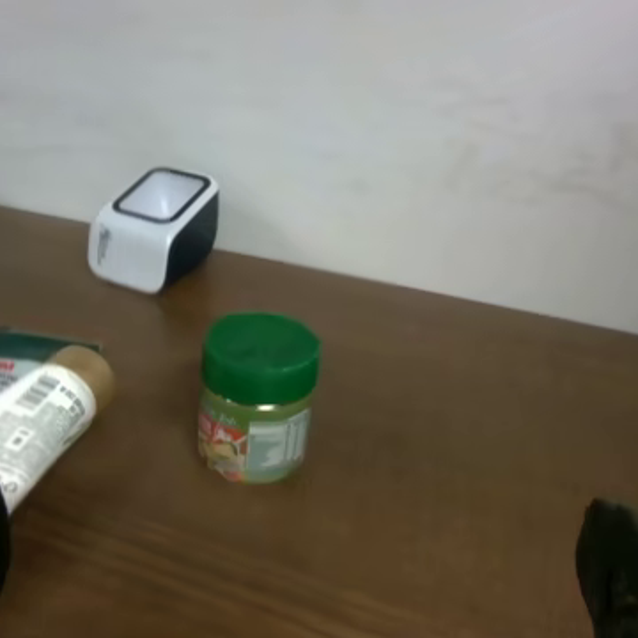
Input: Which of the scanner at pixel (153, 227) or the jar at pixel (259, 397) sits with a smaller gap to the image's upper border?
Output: The scanner
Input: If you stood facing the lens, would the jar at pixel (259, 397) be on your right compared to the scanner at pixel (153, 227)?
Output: No
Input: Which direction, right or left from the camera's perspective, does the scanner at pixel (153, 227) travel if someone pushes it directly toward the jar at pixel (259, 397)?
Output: Right
